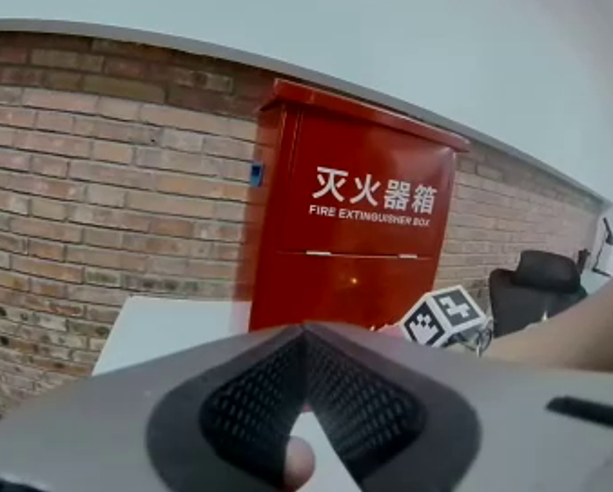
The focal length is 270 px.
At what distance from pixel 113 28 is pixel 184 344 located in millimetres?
744

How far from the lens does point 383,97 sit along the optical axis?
70.6cm

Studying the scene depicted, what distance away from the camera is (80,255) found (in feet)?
2.13

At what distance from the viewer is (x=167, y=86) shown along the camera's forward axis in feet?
1.97

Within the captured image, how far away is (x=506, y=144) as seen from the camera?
0.92 meters

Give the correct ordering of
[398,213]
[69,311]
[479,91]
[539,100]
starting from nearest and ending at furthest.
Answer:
[398,213] < [69,311] < [479,91] < [539,100]

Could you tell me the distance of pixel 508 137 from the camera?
91.6 centimetres

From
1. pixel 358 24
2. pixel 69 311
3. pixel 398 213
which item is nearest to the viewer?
pixel 398 213

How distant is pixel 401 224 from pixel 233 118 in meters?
0.54

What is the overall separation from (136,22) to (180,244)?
576 mm

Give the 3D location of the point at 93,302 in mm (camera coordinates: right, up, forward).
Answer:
(-619, -190, 698)

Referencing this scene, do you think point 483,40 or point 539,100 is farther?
point 539,100

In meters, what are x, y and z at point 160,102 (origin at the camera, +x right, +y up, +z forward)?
(-0.392, 0.367, 0.607)

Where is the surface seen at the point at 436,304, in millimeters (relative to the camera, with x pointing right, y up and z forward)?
(163, -78, 335)

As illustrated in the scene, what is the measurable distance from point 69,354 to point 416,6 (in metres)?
1.57

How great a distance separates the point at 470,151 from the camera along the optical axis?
101.9 cm

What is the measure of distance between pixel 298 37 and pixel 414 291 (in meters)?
0.64

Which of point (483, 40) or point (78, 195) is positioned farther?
point (483, 40)

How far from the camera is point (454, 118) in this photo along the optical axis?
78.9 centimetres

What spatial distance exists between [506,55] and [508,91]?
0.520 ft

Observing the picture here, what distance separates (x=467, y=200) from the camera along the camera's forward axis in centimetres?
108.1

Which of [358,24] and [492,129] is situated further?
[492,129]

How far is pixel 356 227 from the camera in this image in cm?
40.5
